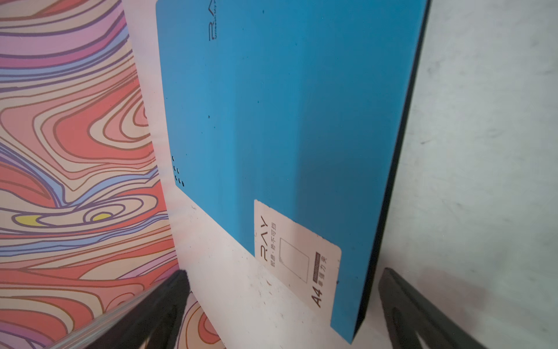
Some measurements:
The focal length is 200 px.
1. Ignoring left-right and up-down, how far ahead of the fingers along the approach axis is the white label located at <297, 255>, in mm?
52 mm
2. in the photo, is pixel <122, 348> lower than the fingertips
yes
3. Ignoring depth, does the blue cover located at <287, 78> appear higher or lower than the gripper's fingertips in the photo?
higher
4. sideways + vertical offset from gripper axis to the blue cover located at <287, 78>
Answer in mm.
right 6 mm / up 82 mm
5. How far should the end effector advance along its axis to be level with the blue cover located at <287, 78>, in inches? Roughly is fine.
3 in
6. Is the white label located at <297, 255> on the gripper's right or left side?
right
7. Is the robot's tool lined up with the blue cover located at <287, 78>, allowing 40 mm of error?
no
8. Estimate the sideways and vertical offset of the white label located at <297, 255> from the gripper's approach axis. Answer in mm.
right 15 mm / down 40 mm
